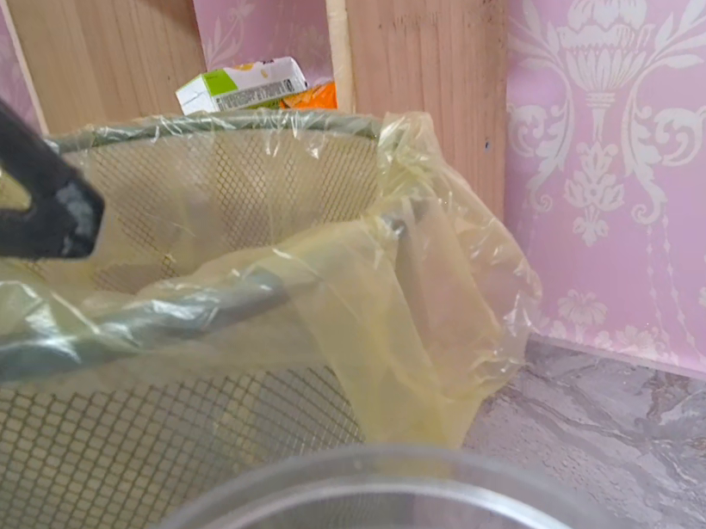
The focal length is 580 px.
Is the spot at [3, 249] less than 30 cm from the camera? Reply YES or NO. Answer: YES.
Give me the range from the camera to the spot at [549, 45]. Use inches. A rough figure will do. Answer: ~21 in.
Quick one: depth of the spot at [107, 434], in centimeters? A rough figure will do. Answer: ~12 cm.
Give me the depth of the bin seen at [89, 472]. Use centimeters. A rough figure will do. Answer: ~13 cm.
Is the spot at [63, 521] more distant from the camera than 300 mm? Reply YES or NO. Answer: NO.
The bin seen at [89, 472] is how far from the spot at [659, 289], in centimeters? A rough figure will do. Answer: ~55 cm.
